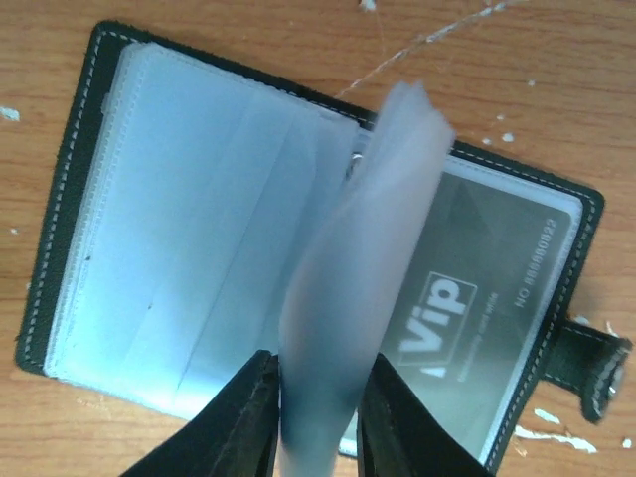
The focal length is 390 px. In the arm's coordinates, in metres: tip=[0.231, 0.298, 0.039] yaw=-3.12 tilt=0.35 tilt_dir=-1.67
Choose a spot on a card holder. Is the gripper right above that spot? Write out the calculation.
Card holder: pixel (557, 358)
Going straight down, the gripper lands at: (323, 369)
Gap right in the picture ≈ 0.076 m
Gap up in the picture ≈ -0.011 m, after correcting for the viewing angle (in raw pixels, the point is above the landing spot)
Picture right, in the arm's axes = (cos(yaw), sin(yaw)) = (cos(-3.12), sin(-3.12)) = (-1.000, -0.022)
Picture up, in the arm's axes = (-sin(yaw), cos(yaw)) = (0.022, -1.000)
Move = gap right × picture right + gap up × picture up = 0.076 × (-1.000, -0.022) + (-0.011) × (0.022, -1.000) = (-0.076, 0.009) m
Target = tip + move = (0.231, 0.298) + (-0.076, 0.009) = (0.155, 0.307) m
Length of the move = √((-0.076)² + 0.009²) = 0.077 m
Lined up (within 0.02 m)? 0.077 ≥ 0.02, so no
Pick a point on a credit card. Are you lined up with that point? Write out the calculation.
Credit card: pixel (500, 231)
Going straight down, the gripper lands at: (323, 369)
Gap right in the picture ≈ 0.053 m
Gap up in the picture ≈ 0.031 m
Picture right, in the arm's axes = (cos(yaw), sin(yaw)) = (cos(-3.12), sin(-3.12)) = (-1.000, -0.022)
Picture up, in the arm's axes = (-sin(yaw), cos(yaw)) = (0.022, -1.000)
Move = gap right × picture right + gap up × picture up = 0.053 × (-1.000, -0.022) + 0.031 × (0.022, -1.000) = (-0.052, -0.032) m
Target = tip + move = (0.231, 0.298) + (-0.052, -0.032) = (0.179, 0.266) m
Length of the move = √((-0.052)² + (-0.032)²) = 0.061 m
Lined up (within 0.02 m)? 0.061 ≥ 0.02, so no
